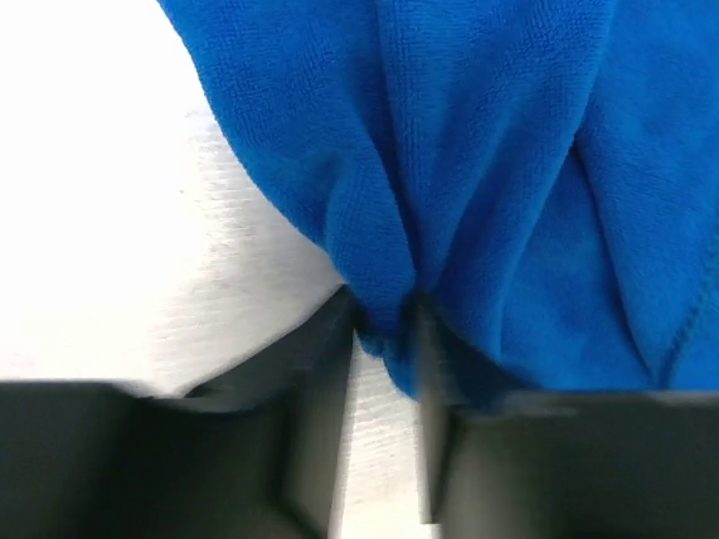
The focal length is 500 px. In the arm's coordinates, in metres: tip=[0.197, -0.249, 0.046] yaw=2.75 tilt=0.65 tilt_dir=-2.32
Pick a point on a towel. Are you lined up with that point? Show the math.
Towel: at (505, 126)
Going straight down, the gripper lands at: (383, 299)
Offset right in the picture ≈ 0.039 m
Offset up in the picture ≈ 0.051 m
Picture right, in the arm's axes = (cos(yaw), sin(yaw)) = (cos(2.75), sin(2.75)) = (-0.924, 0.382)
Picture up, in the arm's axes = (-sin(yaw), cos(yaw)) = (-0.382, -0.924)
Move = offset right × picture right + offset up × picture up = 0.039 × (-0.924, 0.382) + 0.051 × (-0.382, -0.924) = (-0.056, -0.032) m
Target = tip + move = (0.197, -0.249) + (-0.056, -0.032) = (0.141, -0.281) m
Length of the move = √((-0.056)² + (-0.032)²) = 0.064 m
Lined up (within 0.02 m)? 0.064 ≥ 0.02, so no
